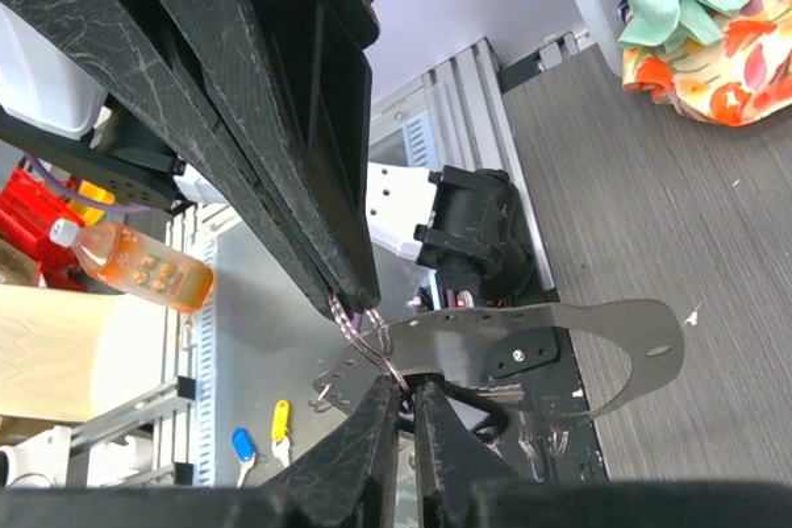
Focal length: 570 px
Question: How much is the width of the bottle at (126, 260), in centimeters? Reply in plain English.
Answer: Side to side, the width of the bottle at (126, 260) is about 7.6 centimeters.

